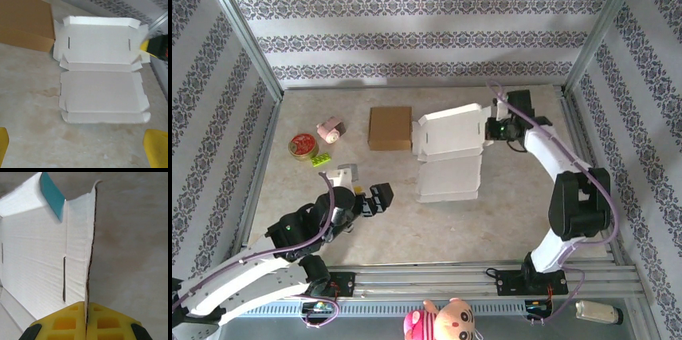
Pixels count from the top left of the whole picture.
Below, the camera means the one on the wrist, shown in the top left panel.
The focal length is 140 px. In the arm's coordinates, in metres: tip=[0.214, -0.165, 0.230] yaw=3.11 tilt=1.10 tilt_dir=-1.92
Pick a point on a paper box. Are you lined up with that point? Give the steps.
Paper box: pixel (101, 87)
Spot straight below the gripper: (13, 156)
Error right in the picture ~ 0.191 m
Error up in the picture ~ 0.182 m
Picture right, in the arm's axes = (cos(yaw), sin(yaw)) = (cos(3.11), sin(3.11)) = (-1.000, 0.032)
Picture up, in the arm's axes = (-sin(yaw), cos(yaw)) = (-0.032, -1.000)
Move = error right * picture right + error up * picture up = 0.191 * (-1.000, 0.032) + 0.182 * (-0.032, -1.000) = (-0.197, -0.176) m
Target = tip + move = (0.214, -0.165) + (-0.197, -0.176) = (0.017, -0.341) m
Length of the move = sqrt((-0.197)**2 + (-0.176)**2) = 0.264 m
Lined up (within 0.02 m)? 0.264 >= 0.02, so no
